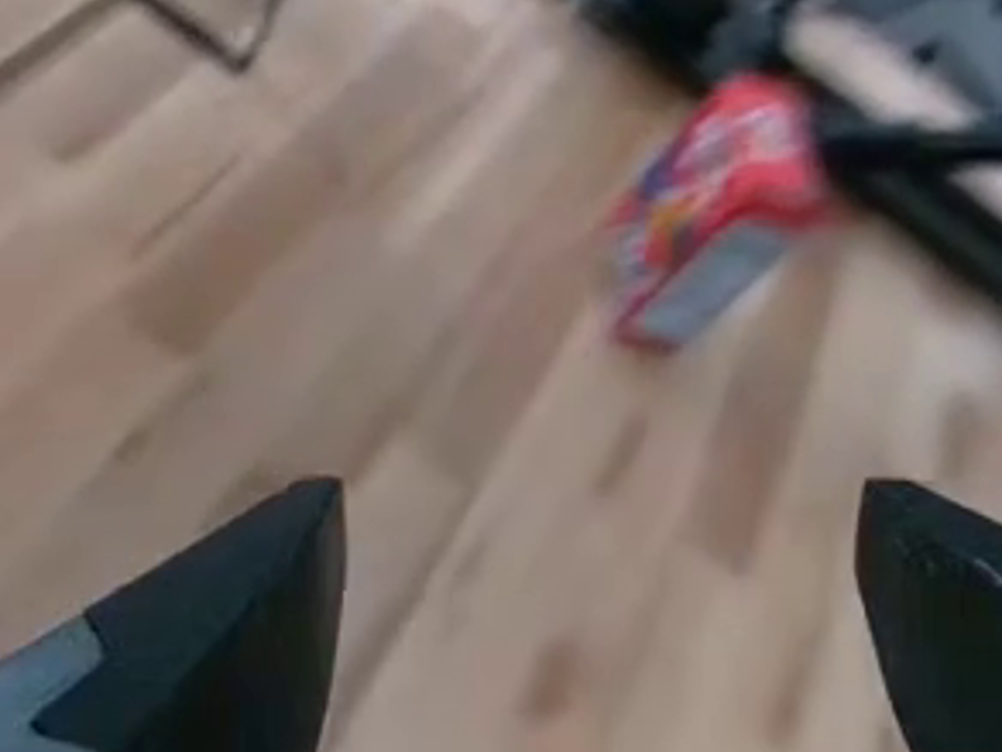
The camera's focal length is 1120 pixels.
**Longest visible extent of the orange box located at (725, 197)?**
13.2 cm.

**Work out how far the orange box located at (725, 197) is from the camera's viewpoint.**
49.7 cm.

